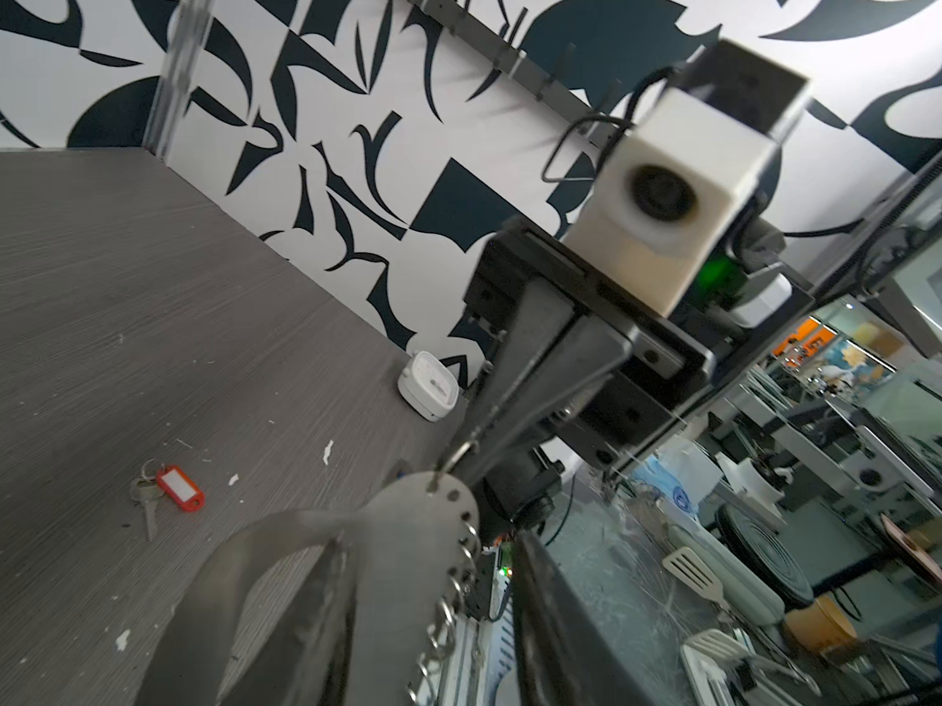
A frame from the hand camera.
Query: If this photo were flipped horizontally, would the silver metal key @ (148, 505) appear on the left or right side of the gripper?
Result: Right
Query: If a wipe transition reveals the image starting from the right edge, is the gripper revealed before or after the silver metal key @ (148, 505)?
Result: Before
Query: If the camera image were mistakenly flipped horizontally, would the red key @ (180, 488) appear to the right or left of the gripper?
Result: Right
